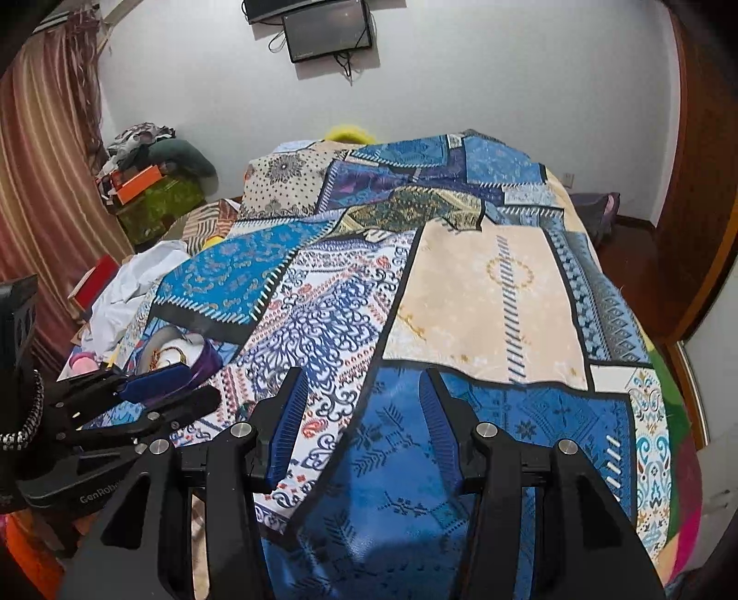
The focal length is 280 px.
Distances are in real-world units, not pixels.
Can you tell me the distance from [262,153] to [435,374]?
1.727 metres

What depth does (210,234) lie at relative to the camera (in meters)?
0.974

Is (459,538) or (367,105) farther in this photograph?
(367,105)

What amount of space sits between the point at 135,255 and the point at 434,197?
3.442 ft

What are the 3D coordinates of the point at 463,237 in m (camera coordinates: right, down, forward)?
(0.126, -0.083, 0.325)

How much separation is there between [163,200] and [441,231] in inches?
64.39

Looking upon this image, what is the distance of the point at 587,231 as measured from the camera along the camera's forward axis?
1.088 m

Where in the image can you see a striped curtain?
(41, 184)

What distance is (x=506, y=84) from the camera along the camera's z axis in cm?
94.1

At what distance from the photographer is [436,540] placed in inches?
3.63

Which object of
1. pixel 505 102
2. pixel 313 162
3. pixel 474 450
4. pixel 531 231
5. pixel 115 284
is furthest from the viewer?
pixel 505 102

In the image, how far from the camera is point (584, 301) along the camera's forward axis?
0.220 meters

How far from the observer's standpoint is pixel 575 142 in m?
1.035

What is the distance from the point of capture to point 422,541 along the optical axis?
0.093m

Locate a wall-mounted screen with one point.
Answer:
[327,30]

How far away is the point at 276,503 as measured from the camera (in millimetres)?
118

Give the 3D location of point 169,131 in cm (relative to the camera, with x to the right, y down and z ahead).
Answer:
(-117.7, -107.4, 121.5)

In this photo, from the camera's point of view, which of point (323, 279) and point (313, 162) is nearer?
point (323, 279)

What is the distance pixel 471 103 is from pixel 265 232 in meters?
1.281
